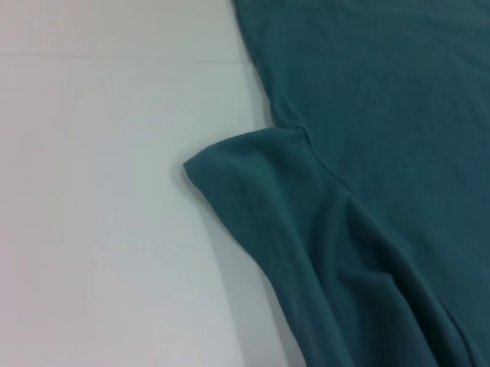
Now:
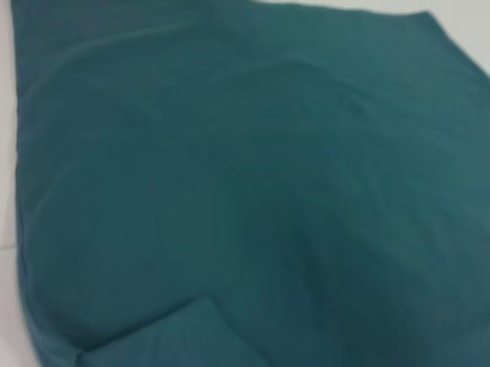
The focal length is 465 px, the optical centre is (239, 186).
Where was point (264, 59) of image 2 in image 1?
out of view
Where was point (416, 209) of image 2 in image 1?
out of view
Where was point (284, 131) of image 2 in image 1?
[437, 18]
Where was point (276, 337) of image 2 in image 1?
[454, 148]
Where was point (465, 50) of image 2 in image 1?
out of view
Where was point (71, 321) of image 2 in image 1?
[305, 112]
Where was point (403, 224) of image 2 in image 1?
out of view
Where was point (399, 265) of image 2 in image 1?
out of view
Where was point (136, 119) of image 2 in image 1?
out of view
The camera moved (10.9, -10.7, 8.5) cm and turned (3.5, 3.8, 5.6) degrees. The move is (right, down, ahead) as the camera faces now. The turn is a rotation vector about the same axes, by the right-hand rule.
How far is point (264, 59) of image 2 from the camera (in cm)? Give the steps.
Match in image 1: out of view, so can't triangulate
Depth ≈ 47.2 cm
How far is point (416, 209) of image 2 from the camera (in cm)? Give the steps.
Match in image 1: out of view, so can't triangulate
Depth ≈ 36.6 cm
